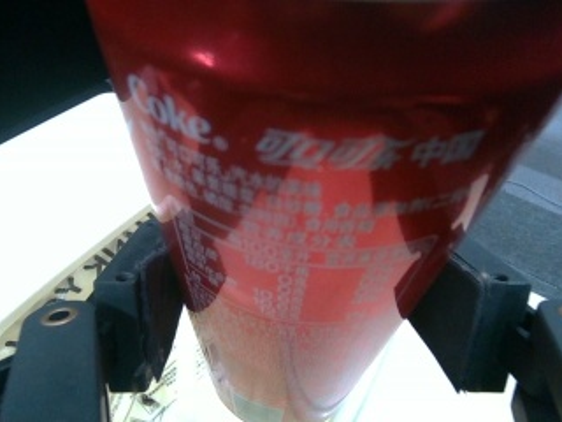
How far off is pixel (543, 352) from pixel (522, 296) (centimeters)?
About 1.1 centimeters.
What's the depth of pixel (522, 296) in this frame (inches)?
Close to 2.8 inches.
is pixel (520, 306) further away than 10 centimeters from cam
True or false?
false
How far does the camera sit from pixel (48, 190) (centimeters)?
About 41.5 centimeters.
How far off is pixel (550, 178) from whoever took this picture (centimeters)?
Around 154.1 centimeters.
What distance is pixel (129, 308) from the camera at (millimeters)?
Approximately 68 millimeters.
